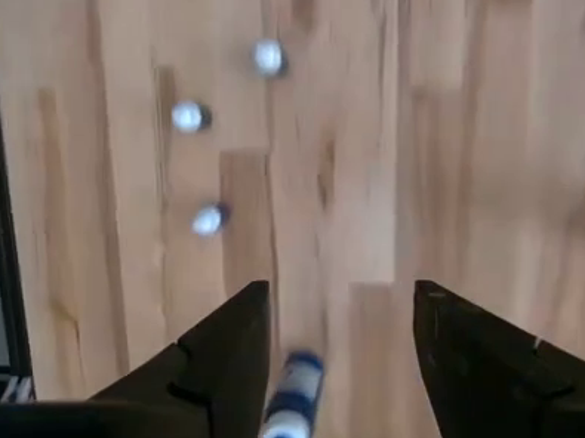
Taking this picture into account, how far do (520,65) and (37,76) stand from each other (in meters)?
0.359

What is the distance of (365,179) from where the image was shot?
1.149 ft

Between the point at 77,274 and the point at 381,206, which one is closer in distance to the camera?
the point at 381,206

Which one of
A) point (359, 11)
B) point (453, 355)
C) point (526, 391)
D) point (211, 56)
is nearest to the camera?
point (526, 391)

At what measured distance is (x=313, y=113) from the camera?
1.142ft

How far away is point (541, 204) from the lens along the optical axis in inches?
13.13

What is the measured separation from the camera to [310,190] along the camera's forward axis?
358 mm

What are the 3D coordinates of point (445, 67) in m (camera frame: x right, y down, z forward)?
(0.105, -0.104, 0.329)

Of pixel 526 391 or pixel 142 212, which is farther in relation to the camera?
pixel 142 212

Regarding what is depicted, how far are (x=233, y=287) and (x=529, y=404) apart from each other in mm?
331

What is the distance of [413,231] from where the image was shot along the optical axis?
0.351 m

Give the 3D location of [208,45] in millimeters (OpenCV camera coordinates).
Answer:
(-62, -128, 352)

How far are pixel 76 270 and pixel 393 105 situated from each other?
0.287 metres

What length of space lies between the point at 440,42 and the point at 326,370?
0.846ft

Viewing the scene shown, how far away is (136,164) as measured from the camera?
0.376 metres

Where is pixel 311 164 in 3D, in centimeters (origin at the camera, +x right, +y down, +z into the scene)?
(1.4, -4.0, 35.5)

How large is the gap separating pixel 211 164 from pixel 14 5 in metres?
0.198

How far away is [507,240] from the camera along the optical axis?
13.44 inches

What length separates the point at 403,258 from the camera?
0.355 metres

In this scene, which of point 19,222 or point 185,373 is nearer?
point 185,373

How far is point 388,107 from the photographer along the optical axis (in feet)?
1.113

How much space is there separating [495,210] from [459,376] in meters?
0.285

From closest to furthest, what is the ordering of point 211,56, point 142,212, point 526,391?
point 526,391, point 211,56, point 142,212
